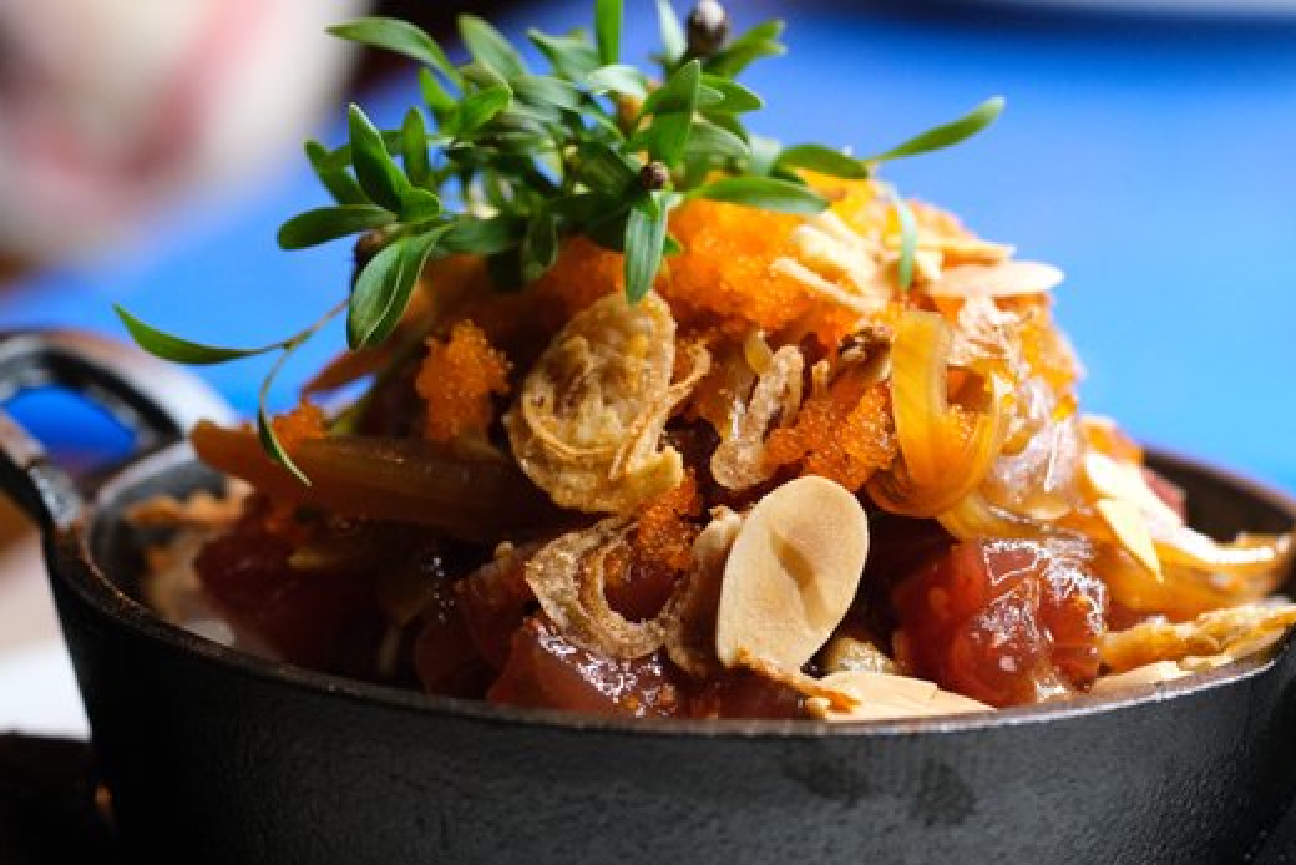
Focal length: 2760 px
> How long is the sliced almond near (791,577) at its longest point? A rough figure will do. Tell me briefly.
That's around 0.02 m.
> how far is it the sliced almond near (791,577) to the micro cilantro leaf near (183,345)
A rough figure will do. Tell me briefly.
Around 0.07 m, point to point.
